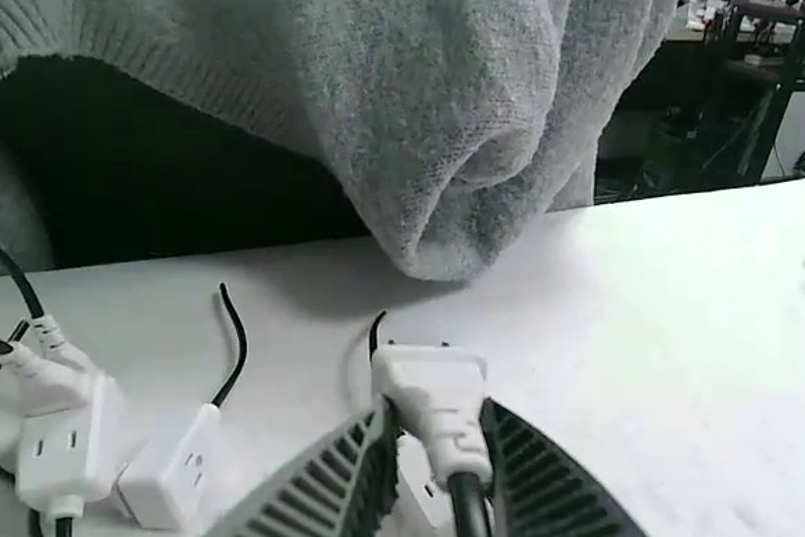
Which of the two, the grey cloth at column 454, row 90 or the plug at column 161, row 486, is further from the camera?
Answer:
grey cloth
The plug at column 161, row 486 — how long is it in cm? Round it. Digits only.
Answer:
5
